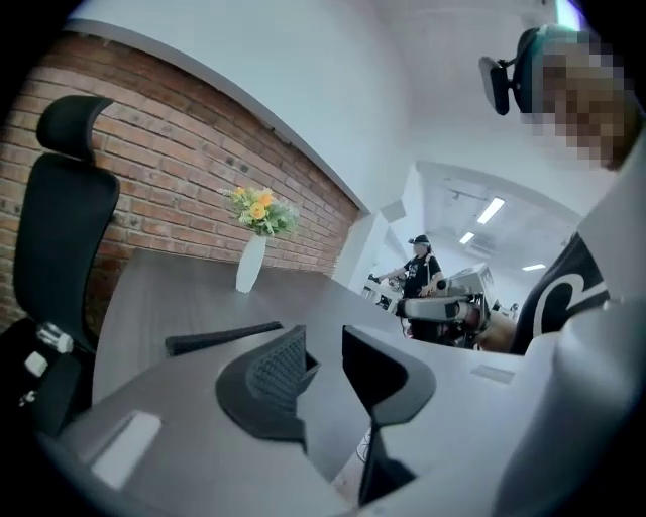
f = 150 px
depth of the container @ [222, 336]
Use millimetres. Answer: I'd say 187 millimetres.
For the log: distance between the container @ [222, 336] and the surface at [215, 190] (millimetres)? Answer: Just about 592 millimetres.
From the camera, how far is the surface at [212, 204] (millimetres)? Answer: Estimated at 529 millimetres.
